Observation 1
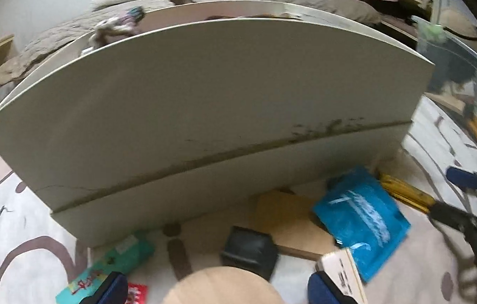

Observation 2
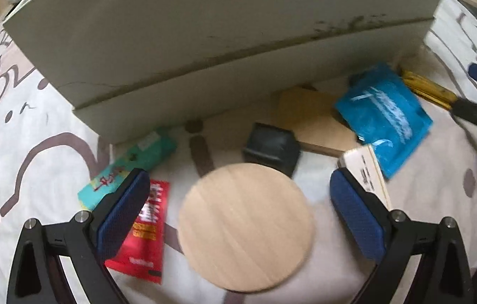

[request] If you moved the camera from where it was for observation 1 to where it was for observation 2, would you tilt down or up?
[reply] down
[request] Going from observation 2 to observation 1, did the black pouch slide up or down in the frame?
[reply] down
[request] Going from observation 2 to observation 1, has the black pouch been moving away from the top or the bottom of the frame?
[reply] the top
